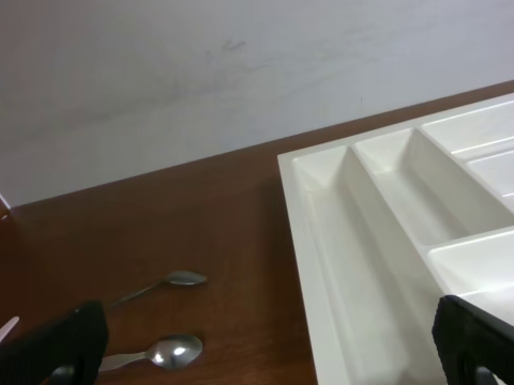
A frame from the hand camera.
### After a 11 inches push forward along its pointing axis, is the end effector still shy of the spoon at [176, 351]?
No.

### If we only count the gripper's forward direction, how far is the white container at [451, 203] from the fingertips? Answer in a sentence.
The forward offset of the white container at [451, 203] from the gripper's fingertips along the tool axis is 24.4 centimetres.

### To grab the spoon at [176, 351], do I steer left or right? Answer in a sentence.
The side of the gripper that the spoon at [176, 351] is on is the left.

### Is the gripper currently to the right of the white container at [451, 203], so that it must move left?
No.

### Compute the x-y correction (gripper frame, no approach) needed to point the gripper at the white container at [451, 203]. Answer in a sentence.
To line the gripper up with the white container at [451, 203] in its own frame, it should move 18.3 centimetres to the right and 9.4 centimetres down.

